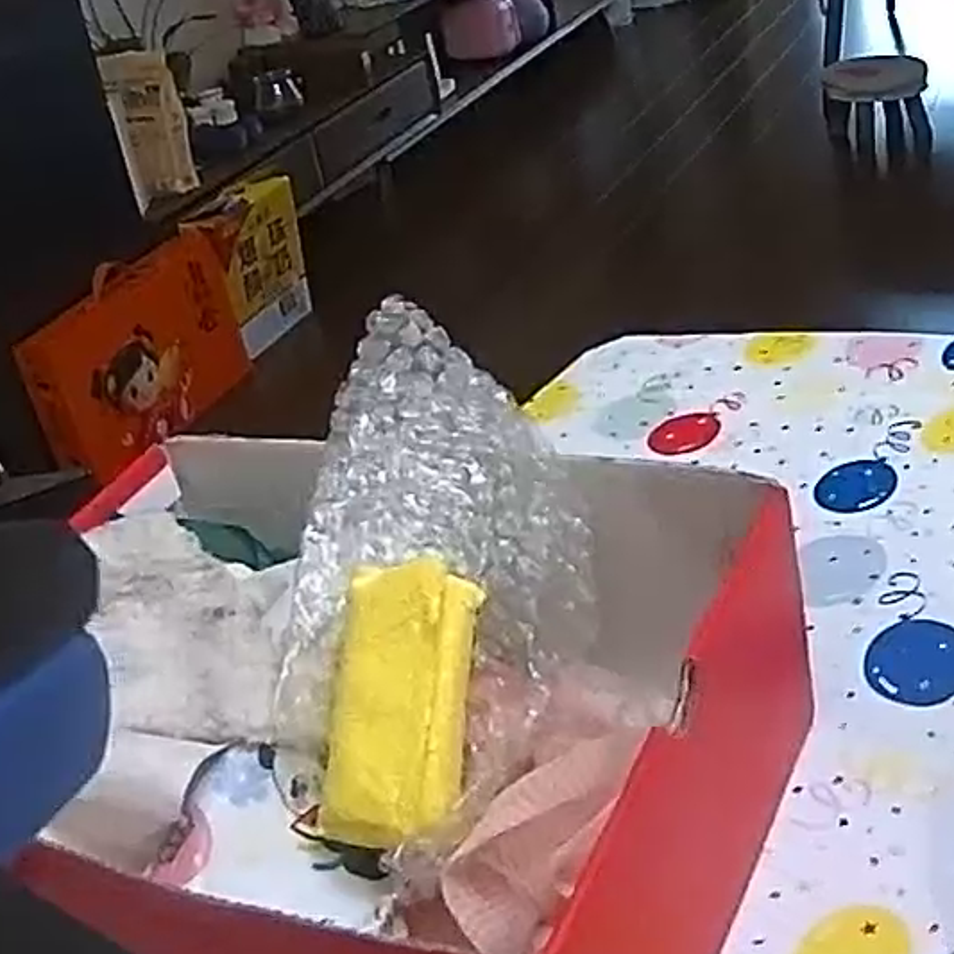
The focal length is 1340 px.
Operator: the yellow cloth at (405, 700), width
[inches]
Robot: About 1.6 inches.
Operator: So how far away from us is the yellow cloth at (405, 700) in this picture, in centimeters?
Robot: Maybe 37.9 centimeters.
